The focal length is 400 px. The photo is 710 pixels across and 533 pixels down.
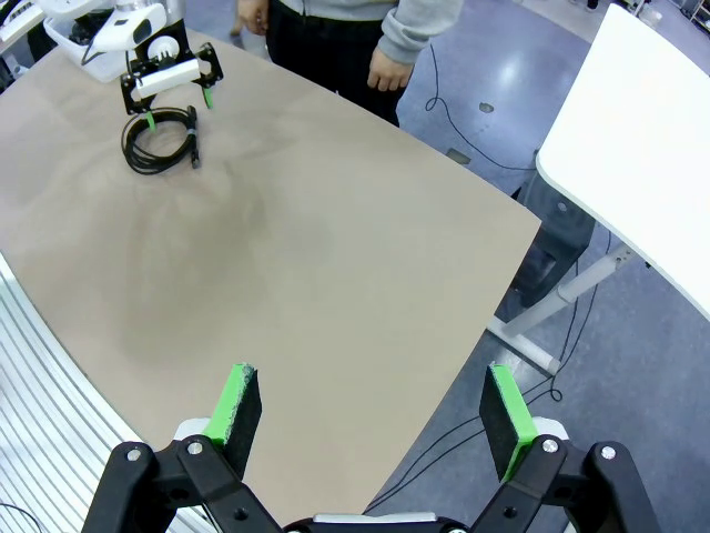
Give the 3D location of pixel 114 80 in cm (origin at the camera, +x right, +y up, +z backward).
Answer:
(-50.1, 40.5, -66.0)

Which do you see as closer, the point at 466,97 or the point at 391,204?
the point at 391,204

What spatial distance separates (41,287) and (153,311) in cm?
21.7

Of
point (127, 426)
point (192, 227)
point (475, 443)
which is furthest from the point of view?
point (475, 443)

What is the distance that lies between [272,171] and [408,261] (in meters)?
0.245

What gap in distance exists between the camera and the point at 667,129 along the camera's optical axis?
75.0 centimetres

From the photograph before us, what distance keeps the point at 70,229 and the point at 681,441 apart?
2248mm

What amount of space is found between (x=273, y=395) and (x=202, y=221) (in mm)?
266

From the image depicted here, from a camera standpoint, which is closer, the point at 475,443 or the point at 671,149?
the point at 671,149

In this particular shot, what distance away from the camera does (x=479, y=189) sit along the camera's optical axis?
1.976ft

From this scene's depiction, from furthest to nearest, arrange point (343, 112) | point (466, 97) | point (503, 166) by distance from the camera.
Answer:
point (466, 97)
point (503, 166)
point (343, 112)

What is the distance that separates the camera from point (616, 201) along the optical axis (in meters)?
0.632

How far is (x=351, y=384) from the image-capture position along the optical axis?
18.70 inches

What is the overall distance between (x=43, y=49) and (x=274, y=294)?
2.265 meters

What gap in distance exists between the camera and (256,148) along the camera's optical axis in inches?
23.69

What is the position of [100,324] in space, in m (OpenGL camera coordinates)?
(-0.352, -0.068, -0.474)

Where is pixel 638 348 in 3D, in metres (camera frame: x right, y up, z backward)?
(1.252, -0.322, -1.451)

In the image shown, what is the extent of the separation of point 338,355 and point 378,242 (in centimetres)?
16.6

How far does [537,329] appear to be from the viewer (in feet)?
4.816

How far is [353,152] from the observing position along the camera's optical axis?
610mm

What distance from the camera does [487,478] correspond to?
1269 mm

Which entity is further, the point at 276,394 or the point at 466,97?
the point at 466,97

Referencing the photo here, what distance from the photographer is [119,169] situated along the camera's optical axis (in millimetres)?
573
